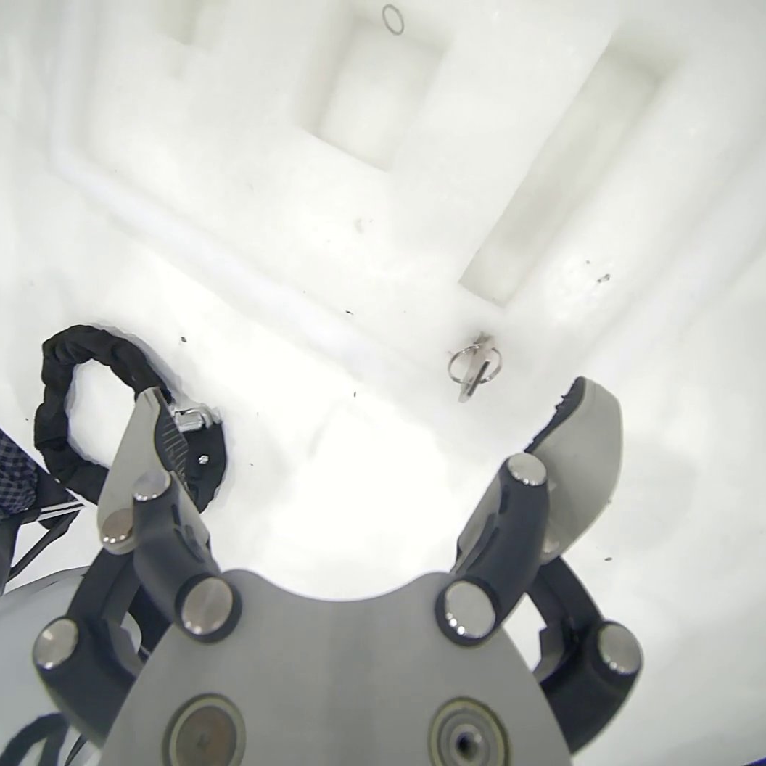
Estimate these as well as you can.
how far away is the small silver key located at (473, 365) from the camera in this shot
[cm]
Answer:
15.1 cm
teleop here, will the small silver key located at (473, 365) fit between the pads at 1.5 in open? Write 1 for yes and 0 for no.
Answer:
1
